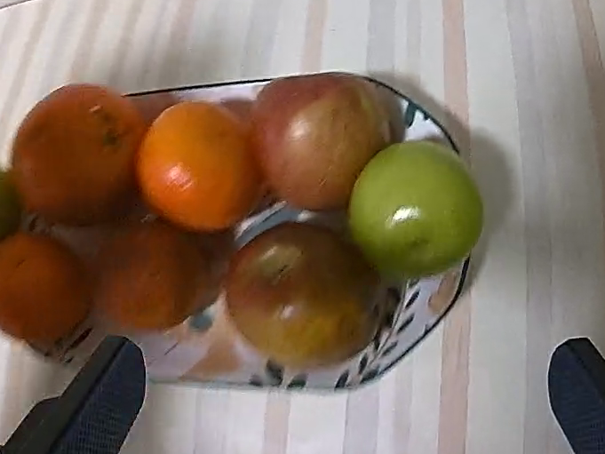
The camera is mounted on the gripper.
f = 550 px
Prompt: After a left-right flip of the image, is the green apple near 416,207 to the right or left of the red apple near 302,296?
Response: Left.

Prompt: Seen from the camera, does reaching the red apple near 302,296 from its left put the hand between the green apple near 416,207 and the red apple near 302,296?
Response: No.

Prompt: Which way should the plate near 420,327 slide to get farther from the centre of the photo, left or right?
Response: Right.

